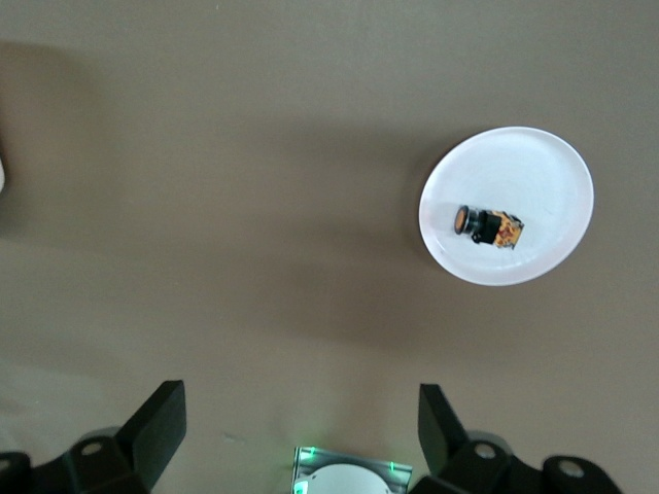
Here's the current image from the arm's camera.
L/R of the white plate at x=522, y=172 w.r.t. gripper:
Right.
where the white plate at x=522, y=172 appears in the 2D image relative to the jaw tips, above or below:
Above.
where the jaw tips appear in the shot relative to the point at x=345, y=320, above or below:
Below.
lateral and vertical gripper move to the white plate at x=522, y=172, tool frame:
222 millimeters to the right; 111 millimeters up.
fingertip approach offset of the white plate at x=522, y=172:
283 millimeters.
